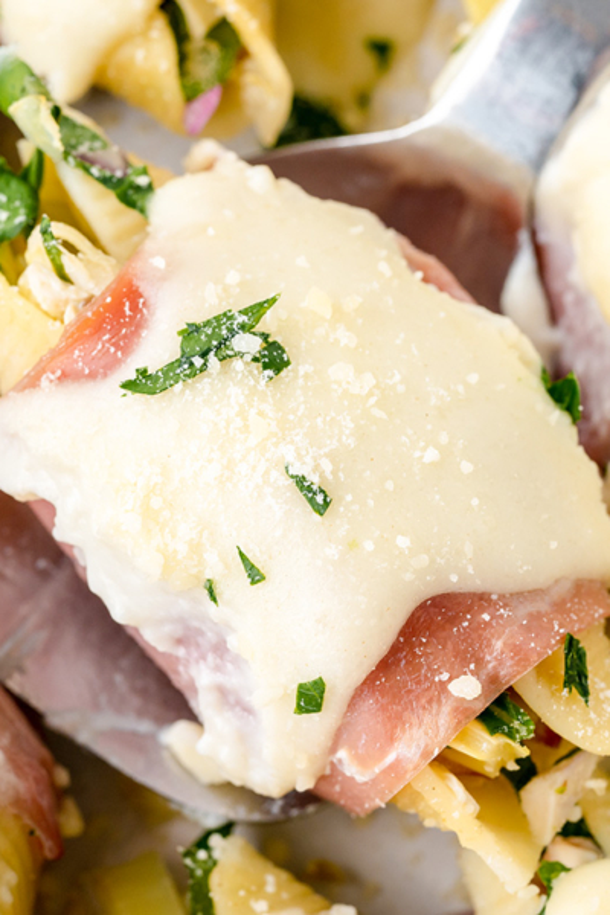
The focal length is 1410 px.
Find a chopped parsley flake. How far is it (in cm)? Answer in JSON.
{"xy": [217, 348], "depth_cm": 18.0}
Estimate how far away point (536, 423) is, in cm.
19.5
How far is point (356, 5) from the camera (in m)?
0.255
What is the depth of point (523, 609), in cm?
18.7
